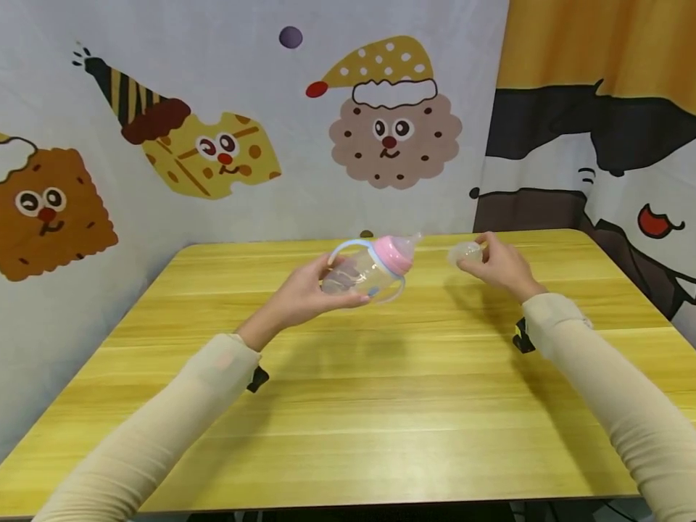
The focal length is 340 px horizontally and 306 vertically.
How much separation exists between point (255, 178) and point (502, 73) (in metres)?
0.54

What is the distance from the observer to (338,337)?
23.63 inches

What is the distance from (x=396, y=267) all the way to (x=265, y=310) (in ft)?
0.57

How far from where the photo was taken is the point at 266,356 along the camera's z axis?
22.81 inches

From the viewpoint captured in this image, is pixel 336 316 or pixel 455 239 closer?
pixel 336 316

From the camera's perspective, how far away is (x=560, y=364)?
39.4cm

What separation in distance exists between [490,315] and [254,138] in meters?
0.60

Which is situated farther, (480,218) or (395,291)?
(480,218)

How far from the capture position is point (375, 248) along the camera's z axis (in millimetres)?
446

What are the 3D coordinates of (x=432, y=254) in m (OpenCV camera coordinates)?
(0.198, -0.017, 0.776)

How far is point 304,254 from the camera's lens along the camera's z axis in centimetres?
83.6

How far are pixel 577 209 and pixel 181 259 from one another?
3.200ft

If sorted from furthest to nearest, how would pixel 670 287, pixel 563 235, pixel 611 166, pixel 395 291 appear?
pixel 563 235 → pixel 611 166 → pixel 670 287 → pixel 395 291

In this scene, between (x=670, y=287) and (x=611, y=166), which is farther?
(x=611, y=166)

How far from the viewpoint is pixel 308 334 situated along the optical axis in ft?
2.00

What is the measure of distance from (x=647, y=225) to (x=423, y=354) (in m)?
0.52

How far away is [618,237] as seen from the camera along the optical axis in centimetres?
68.0

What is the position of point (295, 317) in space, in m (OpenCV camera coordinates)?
(-0.064, 0.078, 0.434)

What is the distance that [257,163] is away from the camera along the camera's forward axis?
0.74 m

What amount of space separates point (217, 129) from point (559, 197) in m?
0.78

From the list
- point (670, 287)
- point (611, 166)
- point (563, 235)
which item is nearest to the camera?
point (670, 287)

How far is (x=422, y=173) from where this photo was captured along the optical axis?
73.6 centimetres

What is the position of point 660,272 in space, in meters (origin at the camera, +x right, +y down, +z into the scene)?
(0.597, 0.024, 0.584)
